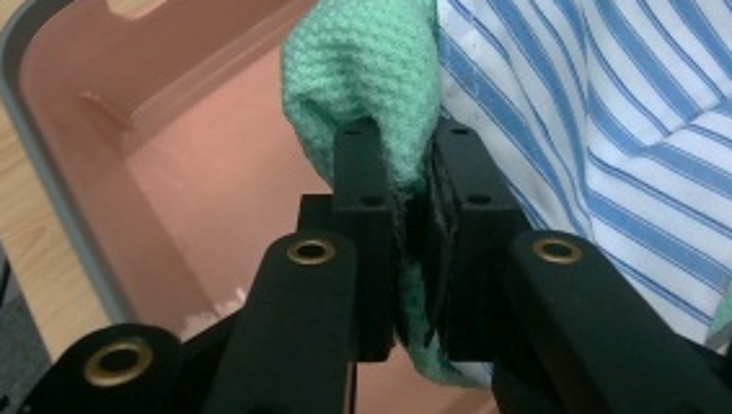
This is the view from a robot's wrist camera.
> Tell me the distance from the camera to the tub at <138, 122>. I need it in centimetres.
Close to 31.1 centimeters.
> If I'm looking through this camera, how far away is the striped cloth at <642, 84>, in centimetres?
Depth: 11.3 centimeters.
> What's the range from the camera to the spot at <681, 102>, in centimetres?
It's about 11.3 centimeters away.
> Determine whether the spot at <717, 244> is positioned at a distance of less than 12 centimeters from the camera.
Yes.
